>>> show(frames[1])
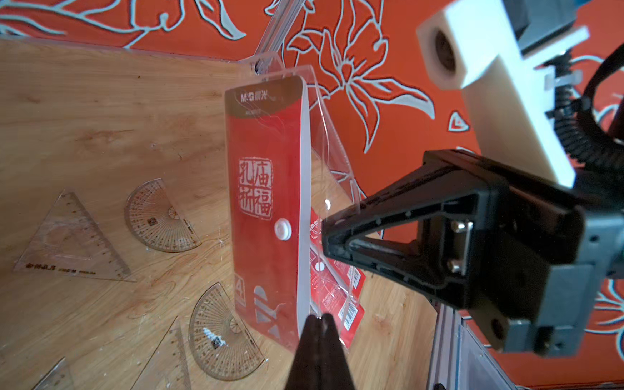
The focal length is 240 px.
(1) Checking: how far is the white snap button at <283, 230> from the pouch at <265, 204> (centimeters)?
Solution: 1.9 centimetres
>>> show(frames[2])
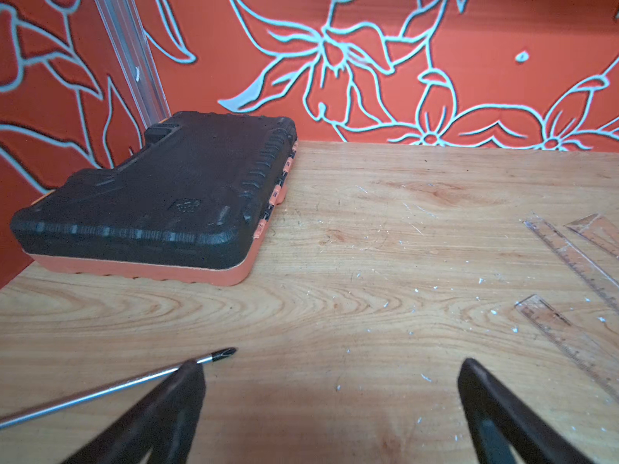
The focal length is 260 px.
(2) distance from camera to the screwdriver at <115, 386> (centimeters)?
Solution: 18.3 centimetres
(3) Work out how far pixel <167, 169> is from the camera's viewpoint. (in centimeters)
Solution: 27.2 centimetres
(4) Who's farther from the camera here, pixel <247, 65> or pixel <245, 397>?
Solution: pixel <247, 65>
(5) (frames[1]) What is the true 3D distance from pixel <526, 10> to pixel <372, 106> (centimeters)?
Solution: 47.3 centimetres
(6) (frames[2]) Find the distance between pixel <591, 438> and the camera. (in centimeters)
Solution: 14.5 centimetres
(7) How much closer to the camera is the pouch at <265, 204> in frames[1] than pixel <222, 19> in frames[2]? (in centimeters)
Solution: 23.0 centimetres
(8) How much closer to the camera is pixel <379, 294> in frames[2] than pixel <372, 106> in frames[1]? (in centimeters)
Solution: 31.7 centimetres
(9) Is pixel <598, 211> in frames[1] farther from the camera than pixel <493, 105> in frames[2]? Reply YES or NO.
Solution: NO
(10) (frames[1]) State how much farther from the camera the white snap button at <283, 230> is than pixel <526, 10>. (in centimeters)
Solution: 5.7 centimetres
